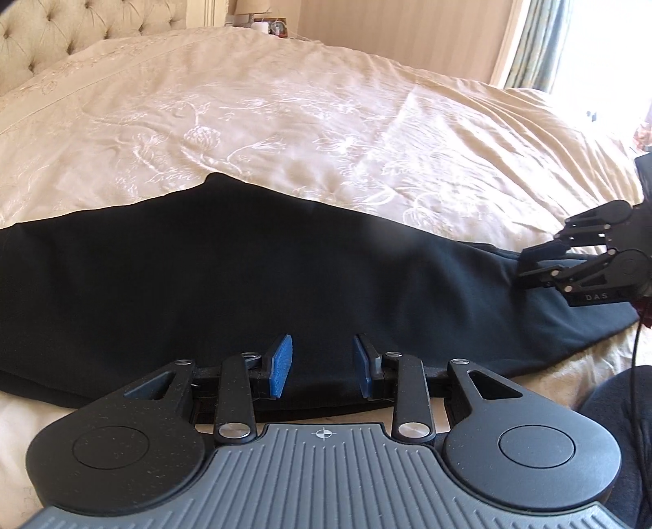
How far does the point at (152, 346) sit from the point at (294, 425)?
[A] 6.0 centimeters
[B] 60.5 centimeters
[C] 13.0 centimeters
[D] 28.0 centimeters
C
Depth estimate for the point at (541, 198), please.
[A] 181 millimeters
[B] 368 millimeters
B
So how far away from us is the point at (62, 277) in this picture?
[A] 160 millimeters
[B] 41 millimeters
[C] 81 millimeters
A
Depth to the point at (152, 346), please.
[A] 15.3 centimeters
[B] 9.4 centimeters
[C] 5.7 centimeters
A
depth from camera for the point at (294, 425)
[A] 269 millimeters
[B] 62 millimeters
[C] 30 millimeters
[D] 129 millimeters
B
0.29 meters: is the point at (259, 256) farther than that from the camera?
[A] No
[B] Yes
A
